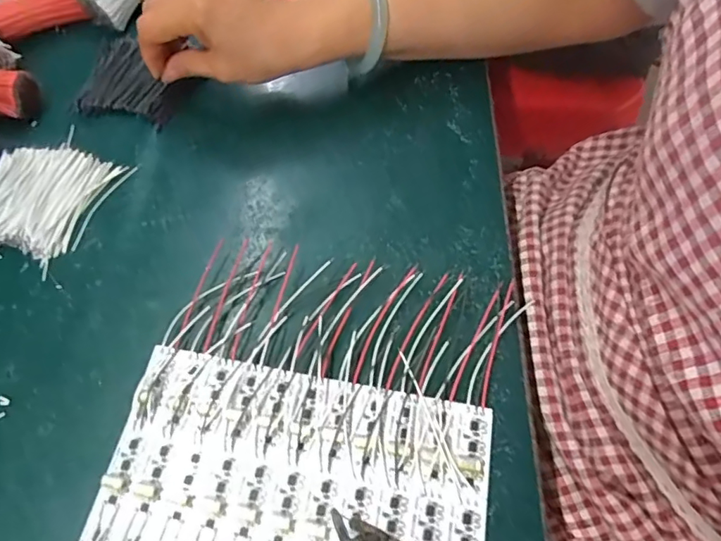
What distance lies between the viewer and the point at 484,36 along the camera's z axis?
404 mm

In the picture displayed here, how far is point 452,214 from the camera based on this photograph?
0.357 m

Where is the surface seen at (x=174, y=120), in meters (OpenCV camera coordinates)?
(-0.150, -0.120, 0.411)

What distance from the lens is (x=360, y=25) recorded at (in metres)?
0.378

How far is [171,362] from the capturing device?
0.297 meters

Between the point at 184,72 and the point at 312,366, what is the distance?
0.836 feet

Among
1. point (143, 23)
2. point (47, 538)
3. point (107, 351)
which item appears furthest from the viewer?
point (143, 23)

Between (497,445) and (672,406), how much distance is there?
10.2 centimetres

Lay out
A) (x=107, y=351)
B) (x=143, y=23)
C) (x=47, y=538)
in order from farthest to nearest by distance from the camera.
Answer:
(x=143, y=23) > (x=107, y=351) > (x=47, y=538)

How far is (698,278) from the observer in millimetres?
231

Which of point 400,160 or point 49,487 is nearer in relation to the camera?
point 49,487

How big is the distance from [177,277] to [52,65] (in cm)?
26.1

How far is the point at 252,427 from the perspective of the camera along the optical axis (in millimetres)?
281

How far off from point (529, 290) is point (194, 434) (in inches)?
9.36

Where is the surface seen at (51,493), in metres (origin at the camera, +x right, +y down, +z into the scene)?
(-0.165, 0.119, 0.266)

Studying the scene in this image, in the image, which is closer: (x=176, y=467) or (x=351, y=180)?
(x=176, y=467)

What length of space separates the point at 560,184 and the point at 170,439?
1.175 feet

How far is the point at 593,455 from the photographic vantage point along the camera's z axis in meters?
0.327

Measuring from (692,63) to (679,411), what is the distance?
0.595 ft

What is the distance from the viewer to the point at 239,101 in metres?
0.430

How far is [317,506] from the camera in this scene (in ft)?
0.861

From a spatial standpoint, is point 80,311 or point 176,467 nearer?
point 176,467

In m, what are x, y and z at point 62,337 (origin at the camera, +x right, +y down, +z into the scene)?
(-0.186, 0.042, 0.312)
